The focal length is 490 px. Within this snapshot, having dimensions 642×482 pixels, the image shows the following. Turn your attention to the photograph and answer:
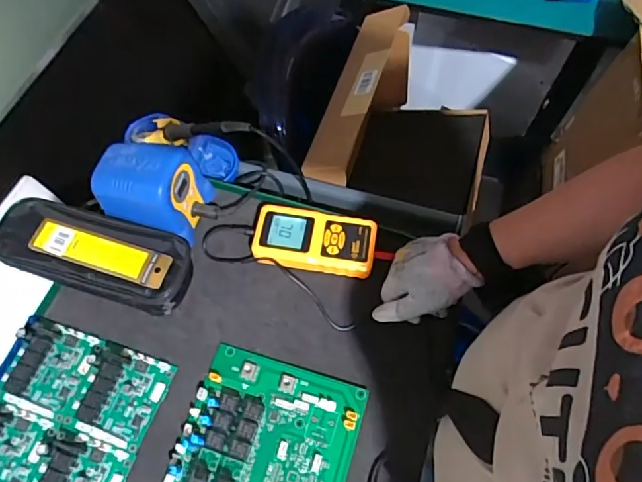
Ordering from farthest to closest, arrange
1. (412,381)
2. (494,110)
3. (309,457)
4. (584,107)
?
(494,110), (584,107), (412,381), (309,457)

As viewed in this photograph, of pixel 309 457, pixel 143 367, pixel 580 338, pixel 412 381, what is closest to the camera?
pixel 580 338

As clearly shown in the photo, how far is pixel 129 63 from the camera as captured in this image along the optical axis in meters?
1.080

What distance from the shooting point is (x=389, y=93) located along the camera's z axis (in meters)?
0.979

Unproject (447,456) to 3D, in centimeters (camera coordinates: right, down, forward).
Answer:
(10.3, 17.5, 39.9)

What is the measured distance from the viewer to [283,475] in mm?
480

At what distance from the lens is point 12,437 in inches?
19.87

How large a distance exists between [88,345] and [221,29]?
0.736 metres

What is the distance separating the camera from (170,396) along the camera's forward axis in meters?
0.524

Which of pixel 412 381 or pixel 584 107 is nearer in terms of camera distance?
pixel 412 381

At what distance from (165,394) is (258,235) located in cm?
20.2

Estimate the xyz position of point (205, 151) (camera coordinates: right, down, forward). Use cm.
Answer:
(-16.3, -12.5, 68.5)

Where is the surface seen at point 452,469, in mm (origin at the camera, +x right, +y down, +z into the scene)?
(105, 182, 391)

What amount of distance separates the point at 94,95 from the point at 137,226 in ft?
2.289

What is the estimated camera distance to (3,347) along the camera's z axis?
832 mm

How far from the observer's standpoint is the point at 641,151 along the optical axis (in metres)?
0.419

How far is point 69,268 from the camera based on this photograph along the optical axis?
0.549m

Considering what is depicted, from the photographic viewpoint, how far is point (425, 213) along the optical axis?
0.650 metres

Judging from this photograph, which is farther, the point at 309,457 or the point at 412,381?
the point at 412,381

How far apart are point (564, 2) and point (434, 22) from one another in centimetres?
28.7

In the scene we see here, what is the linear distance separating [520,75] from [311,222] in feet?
2.561

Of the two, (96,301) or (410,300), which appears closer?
(410,300)

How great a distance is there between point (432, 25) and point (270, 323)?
853mm
